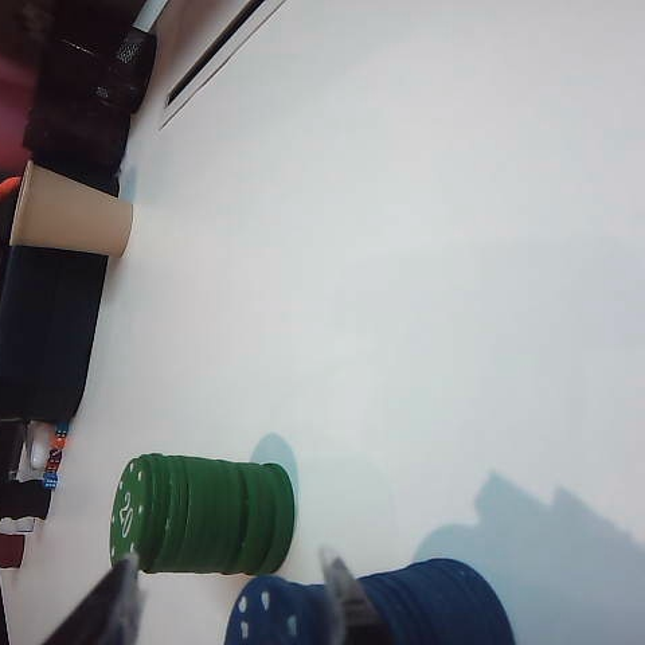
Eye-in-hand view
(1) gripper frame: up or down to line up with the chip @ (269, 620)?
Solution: down
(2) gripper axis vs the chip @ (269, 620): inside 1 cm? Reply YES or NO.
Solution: NO
